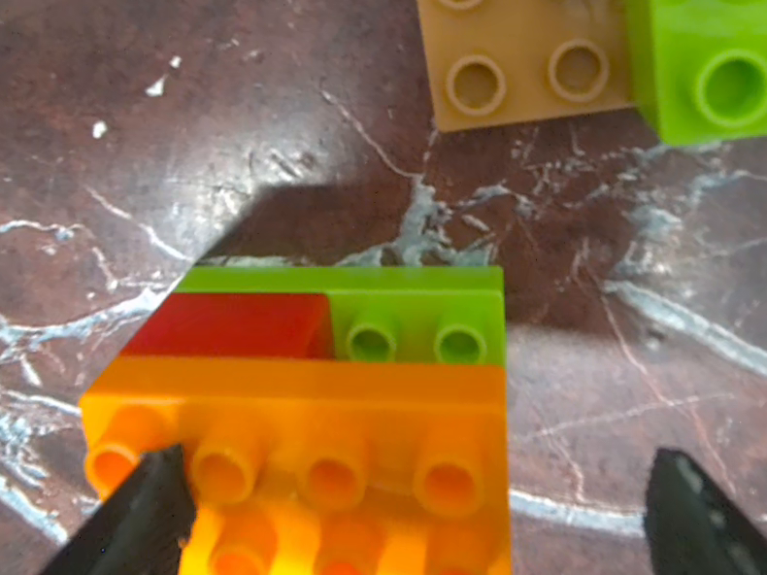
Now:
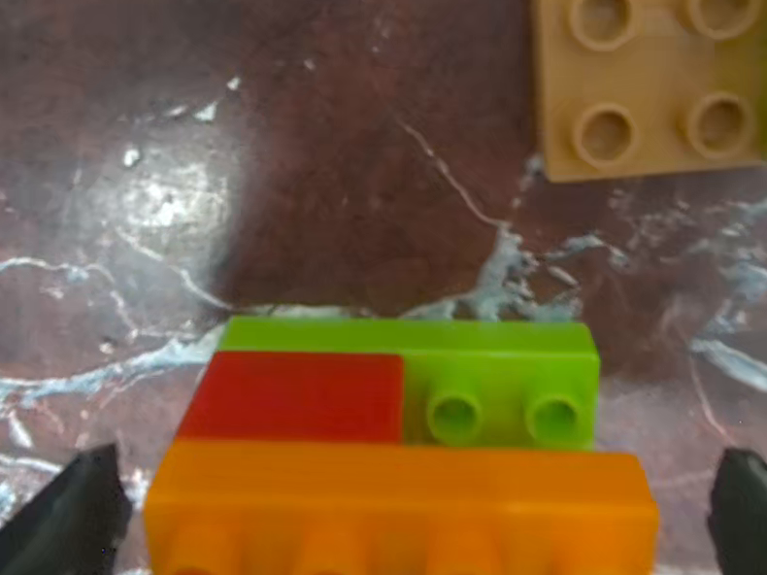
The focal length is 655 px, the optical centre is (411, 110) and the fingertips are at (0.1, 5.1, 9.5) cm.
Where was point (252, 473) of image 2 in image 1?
[169, 379]
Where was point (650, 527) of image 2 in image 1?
[497, 423]
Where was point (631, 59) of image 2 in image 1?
[493, 16]
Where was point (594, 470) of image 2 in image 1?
[450, 375]
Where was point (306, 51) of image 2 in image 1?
[232, 30]
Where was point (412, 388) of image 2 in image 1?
[337, 323]
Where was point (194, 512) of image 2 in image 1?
[122, 410]
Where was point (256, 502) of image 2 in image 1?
[173, 402]
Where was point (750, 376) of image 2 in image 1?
[664, 315]
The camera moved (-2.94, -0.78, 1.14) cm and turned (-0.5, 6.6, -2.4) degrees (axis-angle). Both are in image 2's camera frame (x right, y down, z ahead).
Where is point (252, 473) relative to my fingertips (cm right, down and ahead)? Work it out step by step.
In image 1: (169, 379)
Lens distortion: small
With the camera's turn undone = (169, 379) rotated by (0.5, -6.6, 2.4) degrees = (68, 374)
Shift in x = 68 − 252 = -184 px
Pixels from centre = 68 − 411 = -343 px
Depth = (focal length × move right − pixels from centre × move ahead) / shift = (655 × (-2.94) − (-343) × 1.14) / (-184) = (-1925.7 − (-391.02)) / (-184) = -1534.68 / (-184) = 8.3 cm
Right of the camera ≈ -2.0 cm
Down from the camera ≈ 4.3 cm
Offset = (right, down, depth) − fingertips = (-2.0, 4.3, 8.3) − (0.1, 5.1, 9.5) = (-2.1, -0.8, -1.2) cm
Between the fingers? maybe
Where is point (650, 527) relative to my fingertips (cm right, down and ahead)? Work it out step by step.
In image 1: (497, 423)
Lens distortion: small
With the camera's turn undone = (497, 423) rotated by (0.5, -6.6, 2.4) degrees = (408, 415)
Shift in x = 408 − 650 = -242 px
Pixels from centre = 408 − 411 = -3 px
Depth = (focal length × move right − pixels from centre × move ahead) / shift = (655 × (-2.94) − (-3) × 1.14) / (-242) = (-1925.7 − (-3.42)) / (-242) = -1922.28 / (-242) = 7.9 cm
Right of the camera ≈ 2.9 cm
Down from the camera ≈ 4.8 cm
Offset = (right, down, depth) − fingertips = (2.9, 4.8, 7.9) − (0.1, 5.1, 9.5) = (2.8, -0.3, -1.6) cm
Between the fingers? maybe
